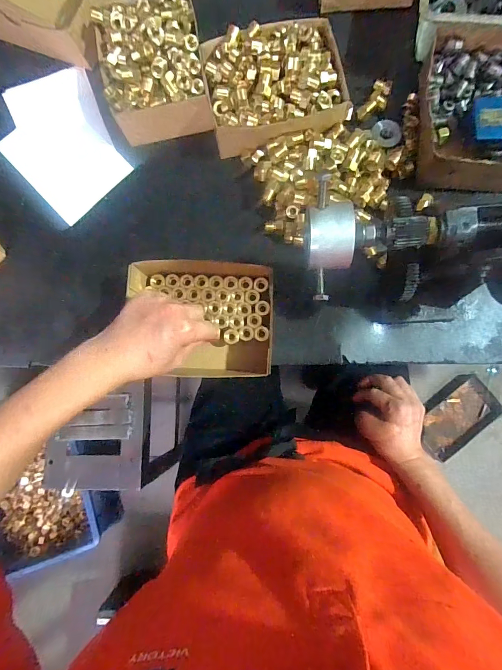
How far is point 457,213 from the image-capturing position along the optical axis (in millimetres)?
237

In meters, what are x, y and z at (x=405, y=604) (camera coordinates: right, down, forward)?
(0.096, 0.167, 0.214)

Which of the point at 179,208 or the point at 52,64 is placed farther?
the point at 52,64

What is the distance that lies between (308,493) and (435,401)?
0.778 m

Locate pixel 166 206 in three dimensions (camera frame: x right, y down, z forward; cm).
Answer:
(-11.0, -16.7, 45.1)

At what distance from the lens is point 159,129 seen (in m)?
0.418

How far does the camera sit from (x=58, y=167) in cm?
45.0

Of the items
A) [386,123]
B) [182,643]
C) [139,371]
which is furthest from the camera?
[386,123]

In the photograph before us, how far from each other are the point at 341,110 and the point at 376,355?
11.41 inches

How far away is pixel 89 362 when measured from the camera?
0.993 feet

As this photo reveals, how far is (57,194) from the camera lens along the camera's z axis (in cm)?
44.2

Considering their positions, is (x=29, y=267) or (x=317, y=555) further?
(x=29, y=267)

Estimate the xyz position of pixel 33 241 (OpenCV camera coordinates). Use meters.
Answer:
(-0.272, -0.117, 0.432)

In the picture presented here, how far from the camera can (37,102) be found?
1.539ft

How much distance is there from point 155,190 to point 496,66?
42.9 cm

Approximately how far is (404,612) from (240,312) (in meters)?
0.288

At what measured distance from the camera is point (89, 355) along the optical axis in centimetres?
30.7

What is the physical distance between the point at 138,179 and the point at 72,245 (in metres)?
0.121

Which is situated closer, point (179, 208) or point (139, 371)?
point (139, 371)

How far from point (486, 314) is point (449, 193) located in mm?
155

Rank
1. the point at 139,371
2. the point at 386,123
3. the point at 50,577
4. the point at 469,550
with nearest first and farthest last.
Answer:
the point at 139,371 → the point at 469,550 → the point at 386,123 → the point at 50,577

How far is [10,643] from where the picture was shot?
8.67 inches

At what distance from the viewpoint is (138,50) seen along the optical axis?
0.390m
